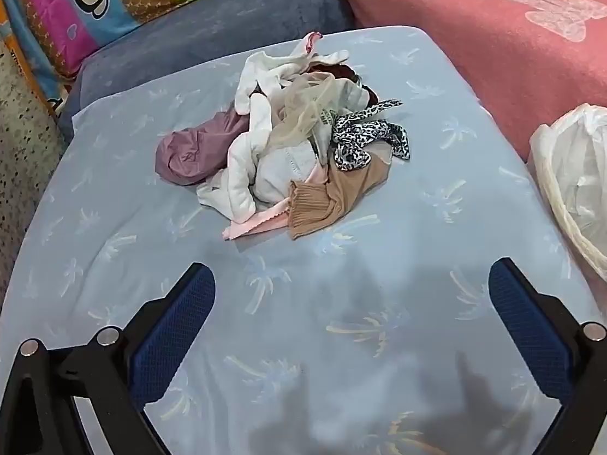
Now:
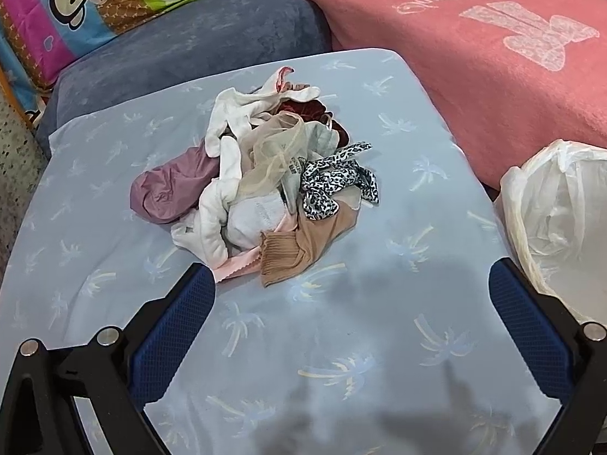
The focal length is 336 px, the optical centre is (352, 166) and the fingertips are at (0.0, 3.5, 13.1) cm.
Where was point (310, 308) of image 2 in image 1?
[340, 260]
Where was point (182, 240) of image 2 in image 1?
[208, 198]
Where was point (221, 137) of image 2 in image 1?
[251, 95]
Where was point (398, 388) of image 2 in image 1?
[433, 346]
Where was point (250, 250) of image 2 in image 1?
[279, 202]
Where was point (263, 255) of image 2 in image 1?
[293, 206]
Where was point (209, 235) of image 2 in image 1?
[237, 186]
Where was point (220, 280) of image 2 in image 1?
[246, 236]
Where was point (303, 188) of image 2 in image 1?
[334, 140]
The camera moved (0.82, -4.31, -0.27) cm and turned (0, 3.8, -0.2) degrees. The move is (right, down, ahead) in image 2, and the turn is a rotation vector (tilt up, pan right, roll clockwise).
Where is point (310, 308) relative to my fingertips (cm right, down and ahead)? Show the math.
Same point in image 1: (340, 260)
Lens distortion: too large to triangulate
Estimated depth ≈ 26.0 cm
Right of the camera ≈ -3.5 cm
Down from the camera ≈ 11.8 cm
From the fingertips = (right, down, depth) − fingertips = (-3.5, 11.8, 26.0) − (0.0, 3.5, 13.1) = (-3.5, 8.3, 12.9) cm
Is that point where the fingertips would close? no
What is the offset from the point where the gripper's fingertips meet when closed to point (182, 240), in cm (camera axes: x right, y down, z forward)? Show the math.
Same point in image 1: (208, 198)
Lens distortion: too large to triangulate
Estimated depth ≈ 29.9 cm
Right of the camera ≈ -17.0 cm
Down from the camera ≈ 7.4 cm
From the fingertips = (right, down, depth) − fingertips = (-17.0, 7.4, 29.9) − (0.0, 3.5, 13.1) = (-17.0, 3.9, 16.8) cm
Is that point where the fingertips would close? no
